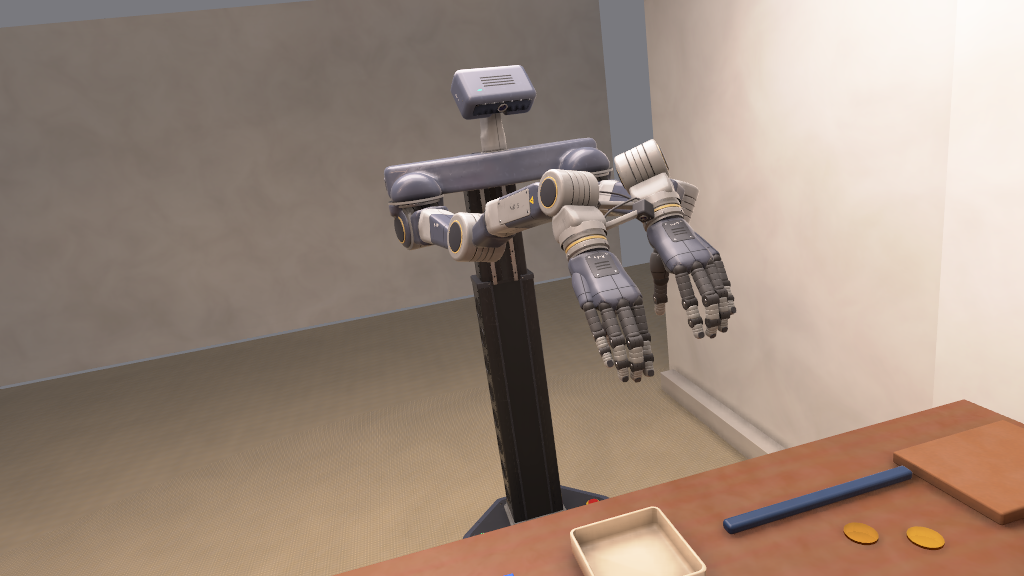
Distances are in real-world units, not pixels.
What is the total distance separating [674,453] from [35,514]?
3002 millimetres

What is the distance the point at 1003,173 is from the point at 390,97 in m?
4.483

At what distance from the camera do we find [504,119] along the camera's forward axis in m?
5.158

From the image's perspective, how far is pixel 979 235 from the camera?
49.66 inches

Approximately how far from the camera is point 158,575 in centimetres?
213.4

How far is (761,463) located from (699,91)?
68.34 inches

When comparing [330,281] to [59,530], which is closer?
[59,530]

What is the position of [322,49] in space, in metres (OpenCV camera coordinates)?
(-1.579, -1.987, 4.686)

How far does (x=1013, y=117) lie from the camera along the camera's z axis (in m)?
1.150

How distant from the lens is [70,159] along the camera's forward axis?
14.585ft

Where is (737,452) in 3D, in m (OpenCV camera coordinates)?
(0.956, 0.698, 2.385)

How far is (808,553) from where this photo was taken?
806 mm

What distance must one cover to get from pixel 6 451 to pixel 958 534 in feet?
15.025

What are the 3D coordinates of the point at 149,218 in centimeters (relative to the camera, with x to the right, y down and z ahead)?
(-300.7, -57.7, 466.6)

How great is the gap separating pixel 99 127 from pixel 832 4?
16.631 ft

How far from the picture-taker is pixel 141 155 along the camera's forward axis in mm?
4552

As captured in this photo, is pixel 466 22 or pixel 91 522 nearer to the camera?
pixel 91 522

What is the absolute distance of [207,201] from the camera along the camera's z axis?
15.546 feet

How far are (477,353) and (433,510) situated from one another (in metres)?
1.695

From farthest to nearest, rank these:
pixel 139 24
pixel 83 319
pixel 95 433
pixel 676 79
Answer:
pixel 83 319 → pixel 139 24 → pixel 95 433 → pixel 676 79

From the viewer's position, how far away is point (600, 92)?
17.420 feet

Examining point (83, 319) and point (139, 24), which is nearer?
point (139, 24)

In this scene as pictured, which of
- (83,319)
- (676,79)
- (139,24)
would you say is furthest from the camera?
(83,319)
